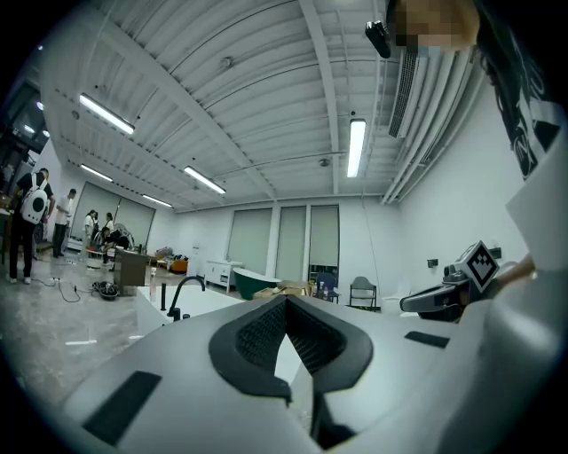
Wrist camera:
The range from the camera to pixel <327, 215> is 138 inches.
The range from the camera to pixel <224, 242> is 167 inches.
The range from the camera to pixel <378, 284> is 102 inches.
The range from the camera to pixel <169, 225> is 204 inches.
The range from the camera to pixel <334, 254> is 128 inches.
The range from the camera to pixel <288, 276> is 137 inches.
